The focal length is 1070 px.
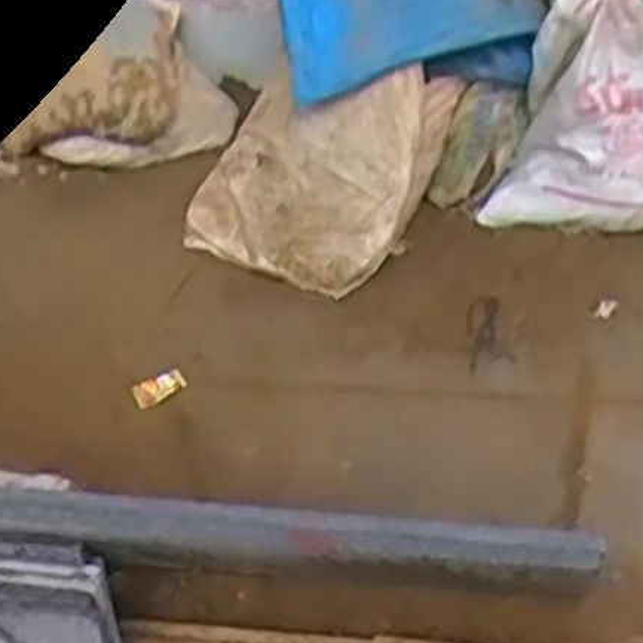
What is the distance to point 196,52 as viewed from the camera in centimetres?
250.8

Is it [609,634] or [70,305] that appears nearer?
[609,634]

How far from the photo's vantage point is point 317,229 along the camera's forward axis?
1.886 metres

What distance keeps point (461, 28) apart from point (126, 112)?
2.279ft

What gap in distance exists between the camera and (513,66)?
6.035ft

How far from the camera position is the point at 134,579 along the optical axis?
1527mm

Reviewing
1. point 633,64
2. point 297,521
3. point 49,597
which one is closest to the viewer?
point 297,521

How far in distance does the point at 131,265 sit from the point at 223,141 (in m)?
0.369

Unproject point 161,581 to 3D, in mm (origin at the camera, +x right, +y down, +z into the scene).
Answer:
(-231, 373, 1520)

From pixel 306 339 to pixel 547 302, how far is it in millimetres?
421

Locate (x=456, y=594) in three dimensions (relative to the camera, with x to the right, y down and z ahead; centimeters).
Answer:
(18.8, 37.9, 145.6)

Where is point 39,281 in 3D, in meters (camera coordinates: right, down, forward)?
(-0.540, -0.075, 2.082)

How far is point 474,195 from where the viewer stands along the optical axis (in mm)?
1996

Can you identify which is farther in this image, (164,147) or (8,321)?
(164,147)

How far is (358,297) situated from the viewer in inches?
73.71

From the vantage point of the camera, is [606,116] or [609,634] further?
[606,116]

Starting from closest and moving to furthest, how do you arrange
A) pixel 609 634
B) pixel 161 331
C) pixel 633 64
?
pixel 609 634, pixel 633 64, pixel 161 331

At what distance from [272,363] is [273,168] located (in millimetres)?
361

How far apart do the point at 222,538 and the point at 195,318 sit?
92.4 cm

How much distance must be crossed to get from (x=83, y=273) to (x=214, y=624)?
84.1 cm

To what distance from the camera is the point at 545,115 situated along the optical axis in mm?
1864

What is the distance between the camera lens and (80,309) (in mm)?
2017

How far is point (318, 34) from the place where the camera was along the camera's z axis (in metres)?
1.841
